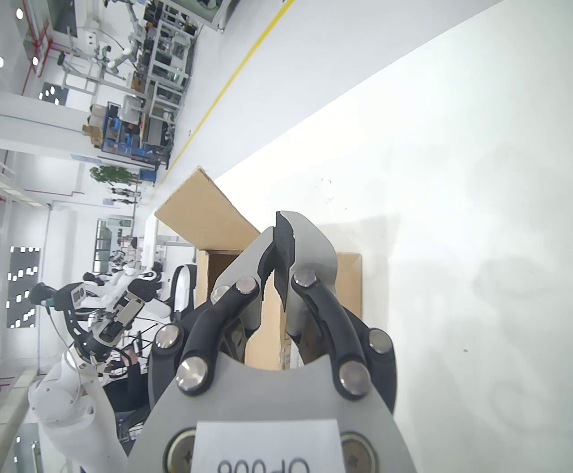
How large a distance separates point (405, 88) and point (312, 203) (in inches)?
9.14

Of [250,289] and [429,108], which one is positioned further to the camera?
[429,108]

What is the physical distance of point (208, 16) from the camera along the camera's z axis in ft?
8.76

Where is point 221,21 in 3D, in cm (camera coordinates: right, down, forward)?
(-79.6, -295.9, 283.0)

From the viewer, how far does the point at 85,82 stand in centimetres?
422.1

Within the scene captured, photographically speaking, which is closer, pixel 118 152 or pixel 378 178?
pixel 378 178

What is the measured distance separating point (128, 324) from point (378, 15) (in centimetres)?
164.8

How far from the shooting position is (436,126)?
0.26 metres

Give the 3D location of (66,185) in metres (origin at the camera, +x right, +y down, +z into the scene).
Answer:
(-5.368, -1.164, 5.190)

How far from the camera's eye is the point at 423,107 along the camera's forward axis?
26.9cm

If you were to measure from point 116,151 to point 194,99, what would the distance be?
223.4 centimetres

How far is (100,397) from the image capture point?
40.1cm

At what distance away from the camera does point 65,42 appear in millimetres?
4049

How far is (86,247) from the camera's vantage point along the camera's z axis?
5.48 m

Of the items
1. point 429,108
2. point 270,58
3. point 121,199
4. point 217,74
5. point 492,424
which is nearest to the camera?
point 492,424

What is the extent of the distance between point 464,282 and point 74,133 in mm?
6355

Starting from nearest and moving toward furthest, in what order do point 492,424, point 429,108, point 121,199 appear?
point 492,424
point 429,108
point 121,199

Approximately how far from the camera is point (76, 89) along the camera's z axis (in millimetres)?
4168

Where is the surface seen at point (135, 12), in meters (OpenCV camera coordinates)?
(-2.709, -4.181, 3.676)

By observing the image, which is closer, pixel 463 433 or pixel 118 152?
pixel 463 433

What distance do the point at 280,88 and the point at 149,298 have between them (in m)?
1.76

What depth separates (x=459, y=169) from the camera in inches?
9.25

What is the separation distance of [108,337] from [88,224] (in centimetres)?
701.8
